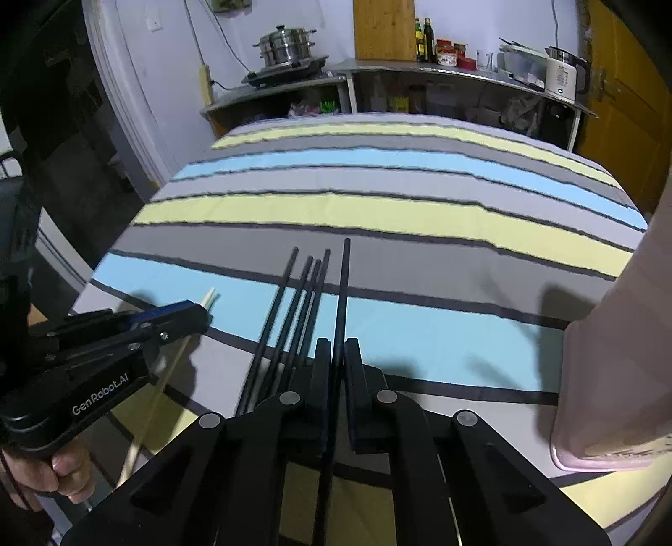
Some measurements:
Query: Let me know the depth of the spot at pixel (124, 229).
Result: 170.6 cm
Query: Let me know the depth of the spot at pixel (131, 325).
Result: 11.5 cm
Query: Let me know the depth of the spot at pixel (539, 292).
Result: 13.6 cm
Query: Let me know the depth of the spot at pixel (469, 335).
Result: 13.1 cm
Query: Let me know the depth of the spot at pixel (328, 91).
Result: 88.2 cm
